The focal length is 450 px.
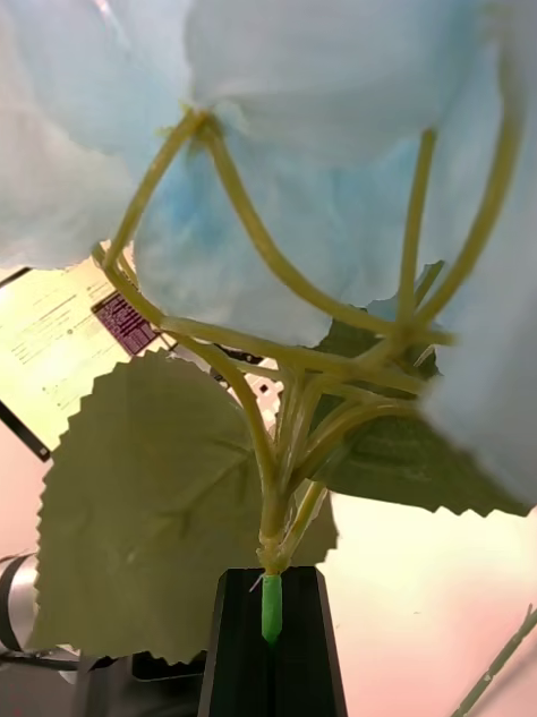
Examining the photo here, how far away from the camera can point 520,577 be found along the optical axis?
1.149 feet

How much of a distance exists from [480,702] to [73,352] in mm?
1806

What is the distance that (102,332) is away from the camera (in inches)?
74.66

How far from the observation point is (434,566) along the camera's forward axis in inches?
15.89

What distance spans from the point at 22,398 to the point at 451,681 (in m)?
1.74

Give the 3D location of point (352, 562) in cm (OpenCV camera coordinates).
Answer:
(8.9, 21.5, 46.7)

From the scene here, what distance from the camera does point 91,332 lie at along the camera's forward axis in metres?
1.87

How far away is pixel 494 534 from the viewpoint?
393 millimetres

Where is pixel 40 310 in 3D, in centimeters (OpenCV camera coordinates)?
(-91.2, -19.0, 175.8)

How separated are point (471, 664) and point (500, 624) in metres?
0.04

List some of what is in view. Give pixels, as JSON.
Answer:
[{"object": "large serrated leaf", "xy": [155, 505]}]

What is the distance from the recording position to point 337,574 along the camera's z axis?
1.533ft

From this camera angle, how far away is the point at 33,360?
5.663ft

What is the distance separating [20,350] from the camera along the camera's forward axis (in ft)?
5.59

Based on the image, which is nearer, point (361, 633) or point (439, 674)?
point (439, 674)

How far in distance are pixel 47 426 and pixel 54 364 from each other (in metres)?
0.25
